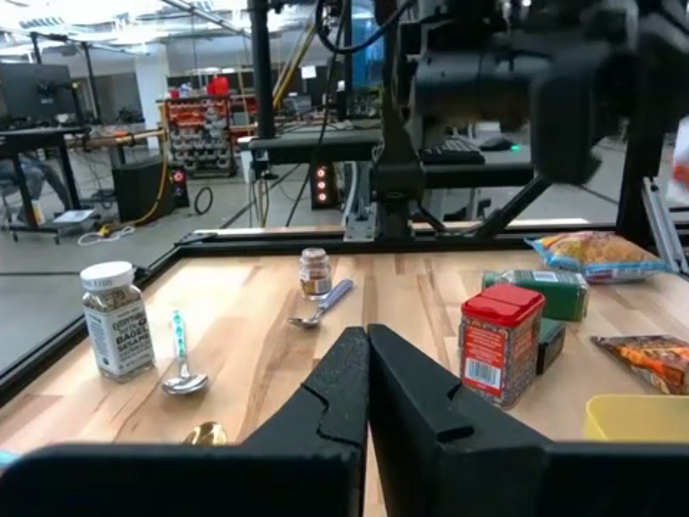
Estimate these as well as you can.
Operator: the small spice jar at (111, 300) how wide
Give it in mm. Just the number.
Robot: 54
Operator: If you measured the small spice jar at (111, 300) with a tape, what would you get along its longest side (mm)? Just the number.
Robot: 115
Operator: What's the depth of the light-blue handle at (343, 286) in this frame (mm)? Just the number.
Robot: 617
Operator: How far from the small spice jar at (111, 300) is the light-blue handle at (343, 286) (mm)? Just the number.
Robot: 294
